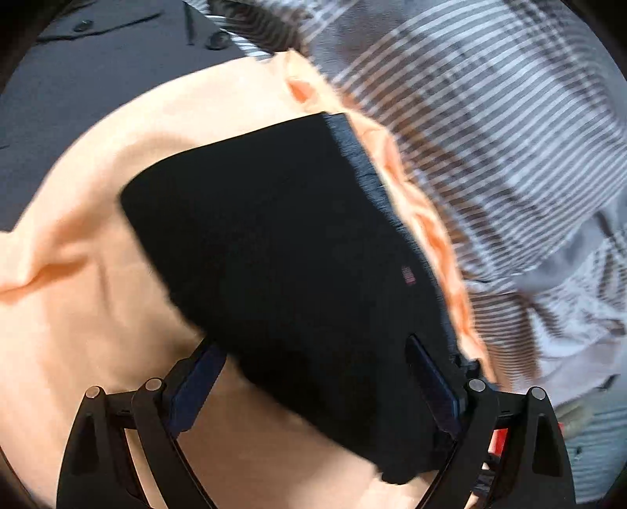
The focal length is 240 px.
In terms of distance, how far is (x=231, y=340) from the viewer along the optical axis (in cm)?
10.8

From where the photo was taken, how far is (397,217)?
19.7 centimetres

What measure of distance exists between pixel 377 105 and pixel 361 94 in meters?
0.02

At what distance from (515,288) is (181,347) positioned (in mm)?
393

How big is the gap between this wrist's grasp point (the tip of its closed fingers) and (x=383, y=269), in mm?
66

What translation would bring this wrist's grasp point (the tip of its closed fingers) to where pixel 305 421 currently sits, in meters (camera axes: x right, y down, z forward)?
(-0.006, 0.061, -0.004)

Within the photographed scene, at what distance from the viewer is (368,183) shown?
0.561 feet

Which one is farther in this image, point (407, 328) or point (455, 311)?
point (455, 311)

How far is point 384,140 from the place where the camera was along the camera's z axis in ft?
0.71

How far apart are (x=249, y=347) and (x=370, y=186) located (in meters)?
0.14

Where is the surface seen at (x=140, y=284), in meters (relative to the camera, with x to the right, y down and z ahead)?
(-0.078, 0.008, 0.087)

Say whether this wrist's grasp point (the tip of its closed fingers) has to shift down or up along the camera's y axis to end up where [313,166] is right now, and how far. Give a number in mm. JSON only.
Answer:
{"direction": "up", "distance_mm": 91}

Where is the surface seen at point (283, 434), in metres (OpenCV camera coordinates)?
(-0.019, 0.099, 0.116)

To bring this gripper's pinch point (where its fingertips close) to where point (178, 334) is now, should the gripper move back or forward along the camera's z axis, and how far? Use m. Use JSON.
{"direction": "back", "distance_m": 0.035}

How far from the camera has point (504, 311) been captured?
30.3 cm

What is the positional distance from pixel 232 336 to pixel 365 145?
0.18 metres

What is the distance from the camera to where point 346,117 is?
0.17 meters

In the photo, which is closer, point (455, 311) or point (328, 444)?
point (328, 444)

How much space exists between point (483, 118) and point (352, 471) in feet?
1.14

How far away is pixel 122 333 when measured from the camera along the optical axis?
0.258ft

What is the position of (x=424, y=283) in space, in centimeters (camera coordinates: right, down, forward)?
(10.4, 1.6, 21.2)

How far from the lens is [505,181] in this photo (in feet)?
0.63

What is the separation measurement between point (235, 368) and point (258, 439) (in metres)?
0.05

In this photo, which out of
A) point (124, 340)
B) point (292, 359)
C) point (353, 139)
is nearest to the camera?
point (124, 340)

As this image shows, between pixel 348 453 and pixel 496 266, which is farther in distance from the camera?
pixel 496 266

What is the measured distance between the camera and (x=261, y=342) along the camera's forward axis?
114 mm

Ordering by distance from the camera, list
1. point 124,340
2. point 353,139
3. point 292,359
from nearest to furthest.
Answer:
point 124,340, point 292,359, point 353,139
